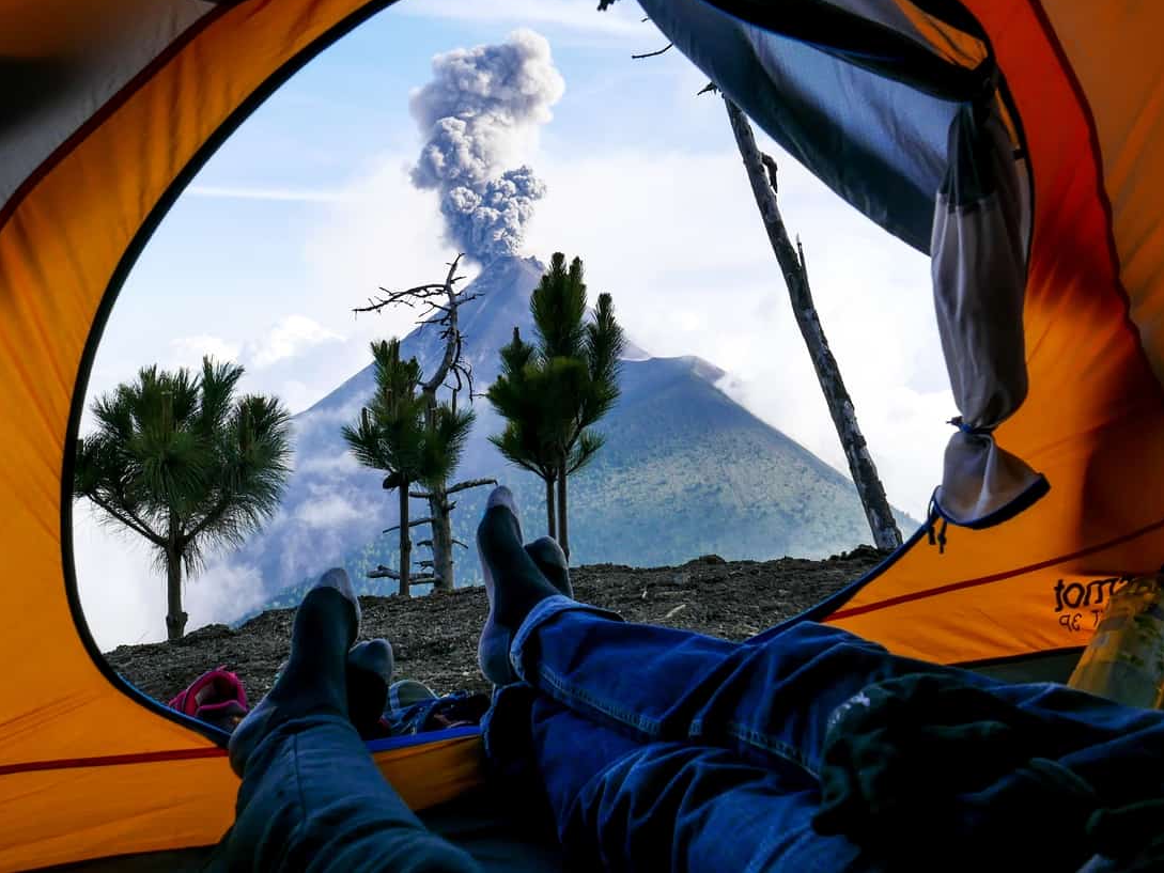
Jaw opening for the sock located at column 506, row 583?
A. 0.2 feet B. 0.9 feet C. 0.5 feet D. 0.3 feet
D.
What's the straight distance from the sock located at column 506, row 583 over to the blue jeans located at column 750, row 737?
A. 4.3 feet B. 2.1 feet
B.
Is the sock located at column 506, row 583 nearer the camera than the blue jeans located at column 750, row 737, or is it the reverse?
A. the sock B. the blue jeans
B.
